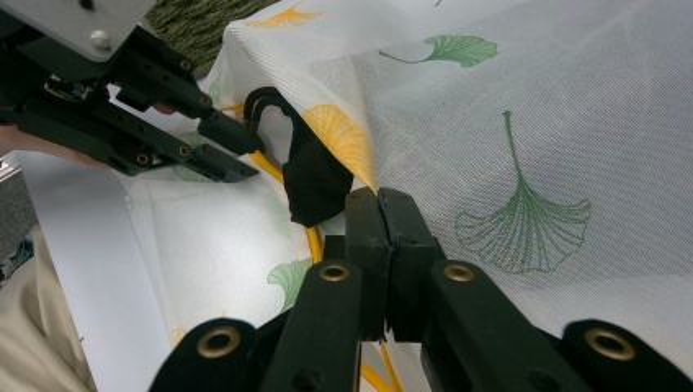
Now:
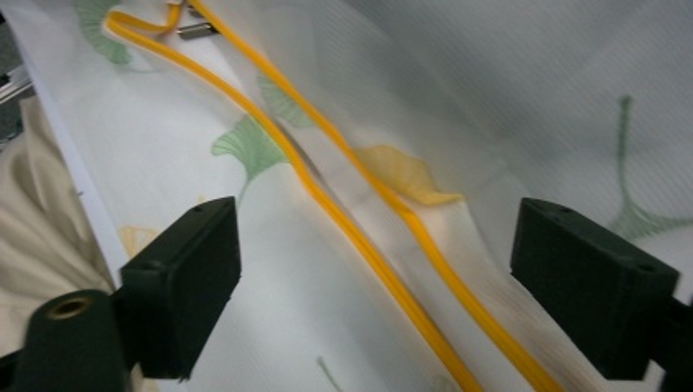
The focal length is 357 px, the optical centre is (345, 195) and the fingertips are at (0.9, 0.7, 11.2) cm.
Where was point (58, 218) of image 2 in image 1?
[57, 341]
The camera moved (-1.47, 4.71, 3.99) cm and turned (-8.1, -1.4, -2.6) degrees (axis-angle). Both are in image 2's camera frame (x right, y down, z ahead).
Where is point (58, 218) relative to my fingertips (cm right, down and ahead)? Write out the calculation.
Same point in image 1: (57, 341)
Lens distortion: small
With the camera's turn undone = (57, 341) rotated by (8.1, 1.4, 2.6) degrees = (78, 271)
Parallax in y = 271 - 218 = 53 px
Pixels from centre = 271 - 195 = 76 px
Depth = (focal length * move down - pixels from centre * move ahead) / parallax = (357 * 4.71 - 76 * 3.99) / 53 = (1681.47 - 303.24) / 53 = 1378.23 / 53 = 26.0 cm
Right of the camera ≈ -21.2 cm
Down from the camera ≈ 1.7 cm
Offset = (right, down, depth) - fingertips = (-21.2, 1.7, 26.0) - (0.9, 0.7, 11.2) = (-22.1, 1.0, 14.8) cm
Between the fingers? no
